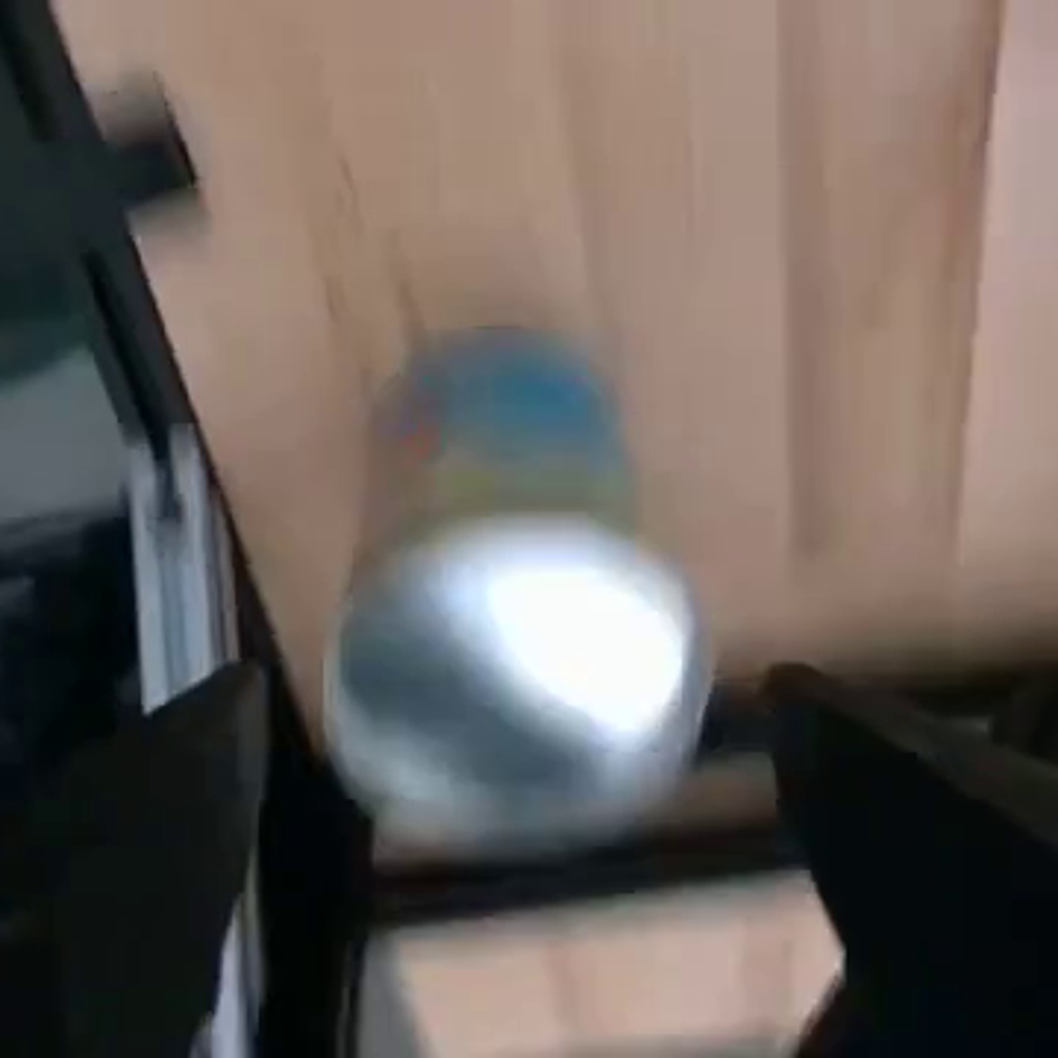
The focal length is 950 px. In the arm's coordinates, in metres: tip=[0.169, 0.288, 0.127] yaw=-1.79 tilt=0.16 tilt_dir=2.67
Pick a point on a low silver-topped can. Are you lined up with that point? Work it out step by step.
Low silver-topped can: pixel (515, 680)
Where the gripper would land: (519, 506)
Error right in the image ≈ 0.001 m
Error up in the image ≈ -0.026 m
Image right, in the arm's axes = (cos(yaw), sin(yaw)) = (cos(-1.79), sin(-1.79)) = (-0.217, -0.976)
Image up, in the arm's axes = (-sin(yaw), cos(yaw)) = (0.976, -0.217)
Move = error right × image right + error up × image up = 0.001 × (-0.217, -0.976) + (-0.026) × (0.976, -0.217) = (-0.026, 0.005) m
New position = tip + move = (0.169, 0.288) + (-0.026, 0.005) = (0.143, 0.293) m
Length of the move = √((-0.026)² + 0.005²) = 0.026 m
Lined up (within 0.02 m)? 0.026 ≥ 0.02, so no
